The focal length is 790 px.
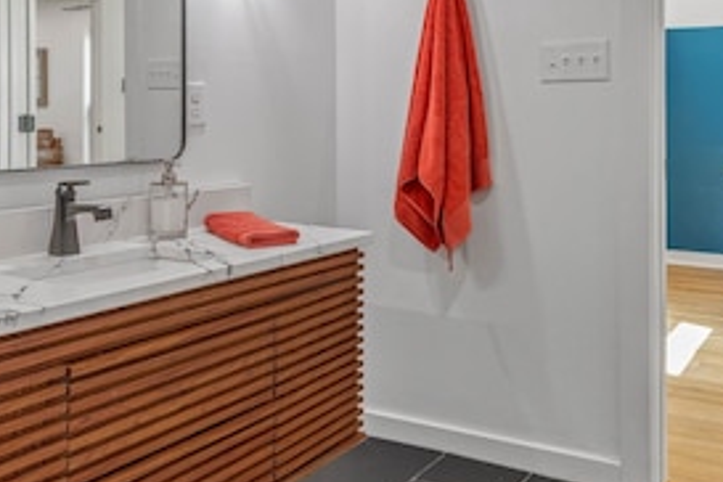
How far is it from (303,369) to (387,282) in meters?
0.81

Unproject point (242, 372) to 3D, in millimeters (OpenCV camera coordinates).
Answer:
(-256, 290, 1845)

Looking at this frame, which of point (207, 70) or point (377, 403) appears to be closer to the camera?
point (207, 70)

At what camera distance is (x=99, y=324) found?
1.53 meters

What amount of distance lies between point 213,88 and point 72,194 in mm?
615

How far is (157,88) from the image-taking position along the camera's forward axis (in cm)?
222

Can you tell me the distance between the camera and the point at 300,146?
2.70 meters

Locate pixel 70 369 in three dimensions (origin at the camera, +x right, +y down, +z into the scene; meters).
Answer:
(-0.51, 0.22, 1.50)

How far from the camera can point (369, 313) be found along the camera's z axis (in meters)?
2.83

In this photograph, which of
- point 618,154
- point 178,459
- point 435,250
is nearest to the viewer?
point 178,459

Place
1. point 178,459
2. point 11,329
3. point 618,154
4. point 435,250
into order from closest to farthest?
point 11,329
point 178,459
point 618,154
point 435,250

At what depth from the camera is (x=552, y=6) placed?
2.31 m

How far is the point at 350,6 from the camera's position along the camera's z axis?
108 inches

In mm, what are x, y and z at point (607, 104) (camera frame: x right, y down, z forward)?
(736, -407, 2238)

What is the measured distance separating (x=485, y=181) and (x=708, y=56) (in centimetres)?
390

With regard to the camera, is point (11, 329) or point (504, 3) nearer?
point (11, 329)

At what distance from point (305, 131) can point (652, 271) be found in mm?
1239

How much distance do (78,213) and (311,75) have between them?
1026 mm

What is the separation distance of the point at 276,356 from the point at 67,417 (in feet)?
1.79

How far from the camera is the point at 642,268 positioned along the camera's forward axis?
221 centimetres

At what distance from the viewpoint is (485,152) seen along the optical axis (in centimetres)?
247

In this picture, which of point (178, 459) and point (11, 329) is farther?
point (178, 459)

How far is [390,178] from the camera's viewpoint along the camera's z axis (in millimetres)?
2732
